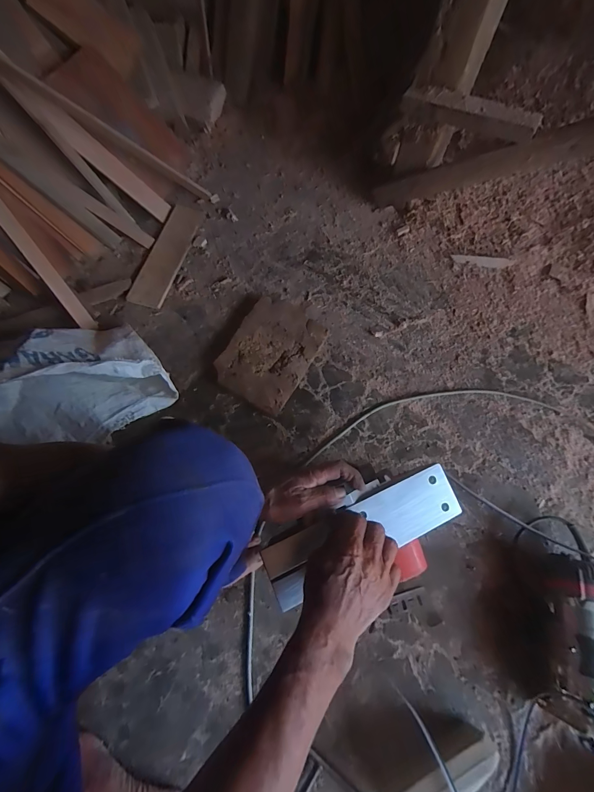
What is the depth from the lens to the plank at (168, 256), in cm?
79.8
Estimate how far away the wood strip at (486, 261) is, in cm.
78.9
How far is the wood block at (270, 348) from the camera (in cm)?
69.5
